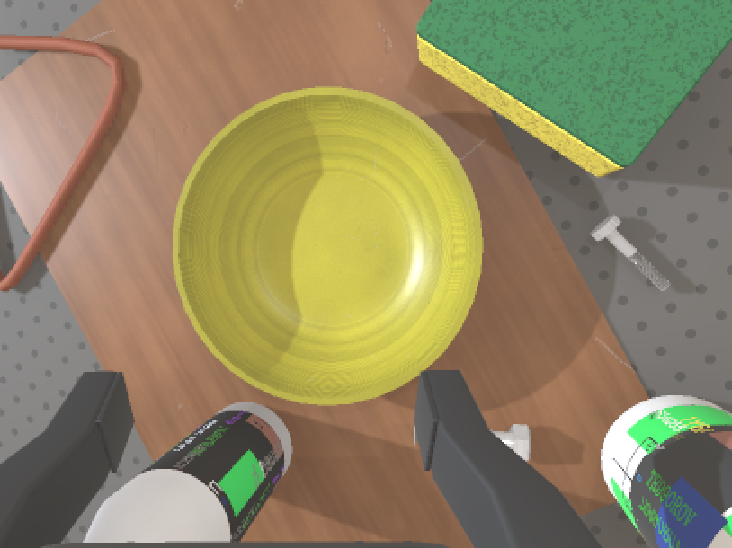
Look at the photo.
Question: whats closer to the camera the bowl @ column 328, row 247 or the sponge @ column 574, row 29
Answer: the sponge

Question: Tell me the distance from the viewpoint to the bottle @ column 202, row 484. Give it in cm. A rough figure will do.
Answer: 19cm

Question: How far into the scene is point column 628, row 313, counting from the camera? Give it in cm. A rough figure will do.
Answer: 26cm

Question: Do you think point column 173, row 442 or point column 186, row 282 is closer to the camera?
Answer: point column 186, row 282

